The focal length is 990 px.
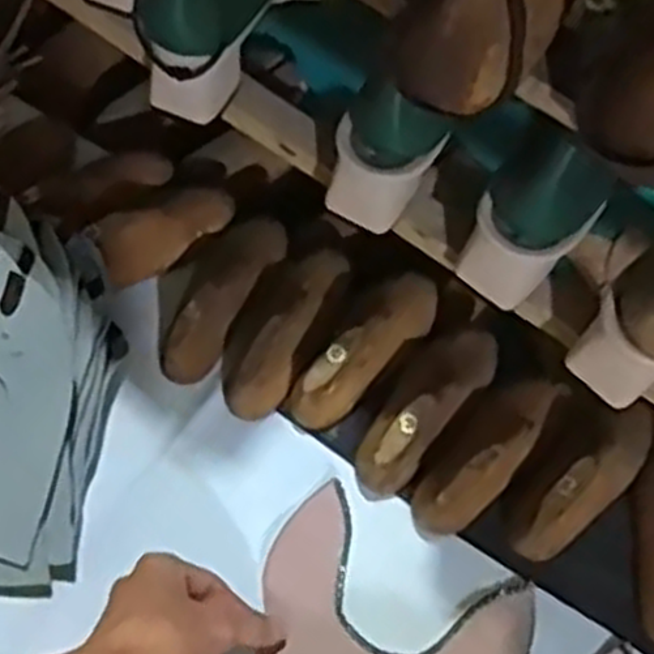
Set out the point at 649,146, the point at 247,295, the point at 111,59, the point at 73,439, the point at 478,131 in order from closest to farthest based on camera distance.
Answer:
the point at 649,146
the point at 478,131
the point at 73,439
the point at 247,295
the point at 111,59

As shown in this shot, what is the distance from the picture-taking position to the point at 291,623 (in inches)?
24.42

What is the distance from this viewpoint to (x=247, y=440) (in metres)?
0.67

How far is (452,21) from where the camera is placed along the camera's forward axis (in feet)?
1.25

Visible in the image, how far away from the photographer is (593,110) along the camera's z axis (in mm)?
396

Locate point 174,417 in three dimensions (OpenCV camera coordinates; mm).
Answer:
(-105, 62, 679)

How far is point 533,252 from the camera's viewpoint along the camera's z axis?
0.55 meters

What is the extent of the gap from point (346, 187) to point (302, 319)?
119 mm

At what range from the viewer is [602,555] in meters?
0.64

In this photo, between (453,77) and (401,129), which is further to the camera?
(401,129)

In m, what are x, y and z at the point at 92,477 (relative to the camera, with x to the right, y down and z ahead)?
(-0.157, 0.100, 0.655)

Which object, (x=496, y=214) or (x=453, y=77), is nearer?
(x=453, y=77)

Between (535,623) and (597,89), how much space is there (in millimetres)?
365

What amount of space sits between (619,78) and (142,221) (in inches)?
14.87

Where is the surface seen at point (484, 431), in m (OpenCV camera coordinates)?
(0.100, 0.066, 0.632)

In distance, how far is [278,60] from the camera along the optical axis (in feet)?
3.12

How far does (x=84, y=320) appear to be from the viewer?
62.6 centimetres

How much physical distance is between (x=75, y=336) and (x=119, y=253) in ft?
0.31

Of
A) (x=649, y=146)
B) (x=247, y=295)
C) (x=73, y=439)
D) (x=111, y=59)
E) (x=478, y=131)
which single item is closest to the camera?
(x=649, y=146)

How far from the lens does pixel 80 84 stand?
846 mm

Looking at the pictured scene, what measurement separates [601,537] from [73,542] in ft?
1.11

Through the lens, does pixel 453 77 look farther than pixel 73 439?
No

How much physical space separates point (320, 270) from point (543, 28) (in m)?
0.32
